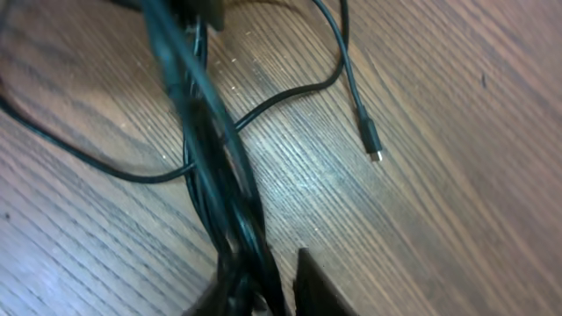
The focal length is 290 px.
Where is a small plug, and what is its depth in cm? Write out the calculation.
Pixel: (367, 128)
Edge pixels: (363, 116), (378, 161)
Span in the image = sqrt((378 - 363)^2 + (161 - 116)^2) = 47 px
Actual span ≈ 3.4 cm
Depth = focal length * actual span / span in the image = 290 * 3.4 / 47 = 21.0 cm
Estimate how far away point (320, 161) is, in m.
0.200
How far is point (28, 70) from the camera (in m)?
0.176
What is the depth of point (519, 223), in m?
0.221
